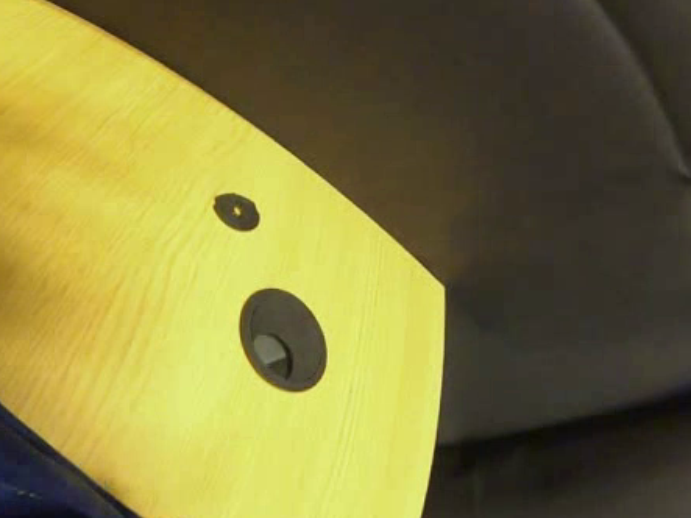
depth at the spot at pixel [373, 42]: 21.7 cm.
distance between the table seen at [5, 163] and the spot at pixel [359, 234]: 20.7 cm.
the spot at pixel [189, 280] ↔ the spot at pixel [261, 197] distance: 8.0 cm.
